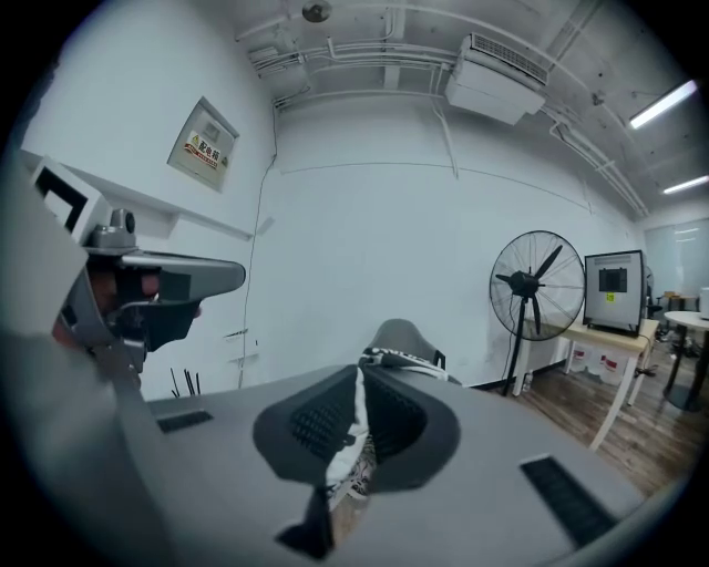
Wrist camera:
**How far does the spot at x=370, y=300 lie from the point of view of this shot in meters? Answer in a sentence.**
The spot at x=370, y=300 is at a depth of 1.33 m.

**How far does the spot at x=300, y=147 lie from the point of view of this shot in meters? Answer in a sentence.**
The spot at x=300, y=147 is at a depth of 1.42 m.

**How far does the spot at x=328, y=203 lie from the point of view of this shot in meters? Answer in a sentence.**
The spot at x=328, y=203 is at a depth of 1.38 m.

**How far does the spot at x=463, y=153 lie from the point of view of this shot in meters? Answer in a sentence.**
The spot at x=463, y=153 is at a depth of 1.32 m.

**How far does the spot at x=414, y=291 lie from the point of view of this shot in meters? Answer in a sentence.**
The spot at x=414, y=291 is at a depth of 1.31 m.

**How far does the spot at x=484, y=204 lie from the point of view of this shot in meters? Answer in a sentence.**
The spot at x=484, y=204 is at a depth of 1.30 m.

